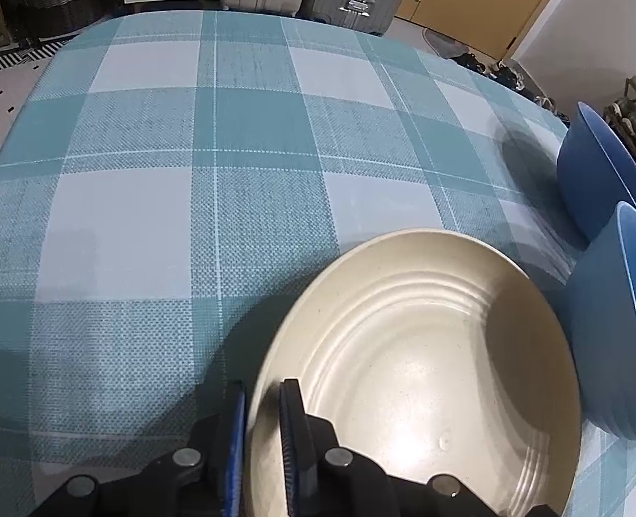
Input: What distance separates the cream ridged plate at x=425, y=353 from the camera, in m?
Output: 0.162 meters.
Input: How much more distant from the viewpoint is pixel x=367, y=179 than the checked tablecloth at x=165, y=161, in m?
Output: 0.037 meters.
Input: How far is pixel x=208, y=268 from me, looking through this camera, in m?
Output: 0.153 meters.
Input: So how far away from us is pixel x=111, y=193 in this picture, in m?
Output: 0.154 meters.
